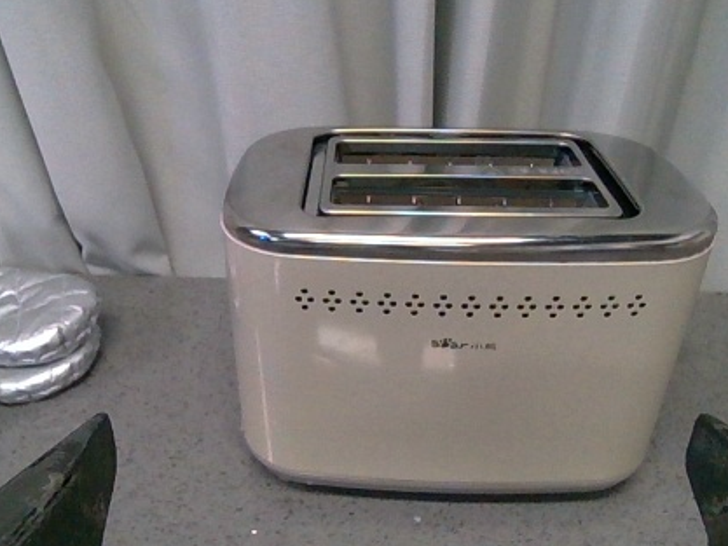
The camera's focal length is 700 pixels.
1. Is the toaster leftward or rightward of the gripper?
right
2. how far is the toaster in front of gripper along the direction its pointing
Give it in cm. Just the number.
21.0
